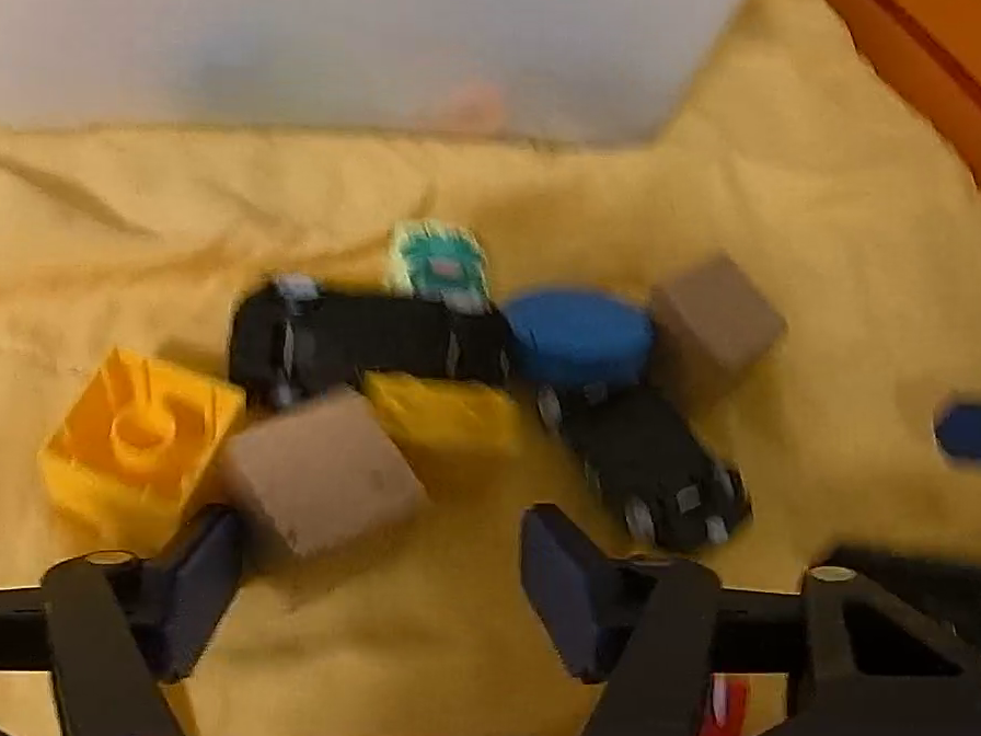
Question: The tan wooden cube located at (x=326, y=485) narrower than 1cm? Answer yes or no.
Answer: no

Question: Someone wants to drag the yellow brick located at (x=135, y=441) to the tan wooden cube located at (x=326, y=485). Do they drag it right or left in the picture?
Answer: right

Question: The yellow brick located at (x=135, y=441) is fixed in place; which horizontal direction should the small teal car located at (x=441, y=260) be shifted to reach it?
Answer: left

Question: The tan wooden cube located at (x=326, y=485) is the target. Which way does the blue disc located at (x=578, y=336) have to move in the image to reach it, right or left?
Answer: left

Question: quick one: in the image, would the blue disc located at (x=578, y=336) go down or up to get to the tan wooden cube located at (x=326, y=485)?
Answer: down

